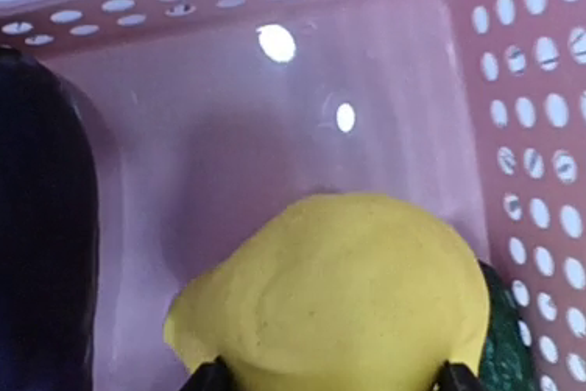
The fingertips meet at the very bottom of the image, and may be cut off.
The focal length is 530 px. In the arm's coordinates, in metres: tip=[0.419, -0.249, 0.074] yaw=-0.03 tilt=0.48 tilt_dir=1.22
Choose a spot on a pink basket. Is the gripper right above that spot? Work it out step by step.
Pink basket: pixel (446, 3)
Going straight down, the gripper lands at: (333, 386)
Error right in the picture: about 0.051 m
Error up in the picture: about 0.092 m
Picture right, in the arm's axes = (cos(yaw), sin(yaw)) = (cos(-0.03), sin(-0.03)) = (1.000, -0.030)
Picture up, in the arm's axes = (-sin(yaw), cos(yaw)) = (0.030, 1.000)
Move = error right * picture right + error up * picture up = 0.051 * (1.000, -0.030) + 0.092 * (0.030, 1.000) = (0.054, 0.090) m
Goal = tip + move = (0.419, -0.249) + (0.054, 0.090) = (0.473, -0.159) m
Distance to move = sqrt(0.054^2 + 0.090^2) = 0.105 m
Lined up (within 0.02 m)? 0.105 >= 0.02, so no
